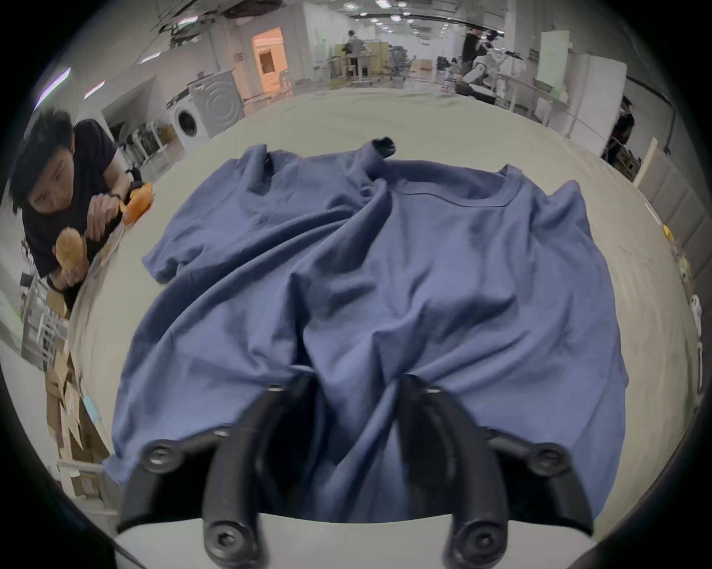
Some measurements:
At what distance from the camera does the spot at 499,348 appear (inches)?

5.8 in.

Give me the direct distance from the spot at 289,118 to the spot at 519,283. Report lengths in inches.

26.9 in.

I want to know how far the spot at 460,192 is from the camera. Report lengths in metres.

0.241 m.

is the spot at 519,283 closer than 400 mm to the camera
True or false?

True.

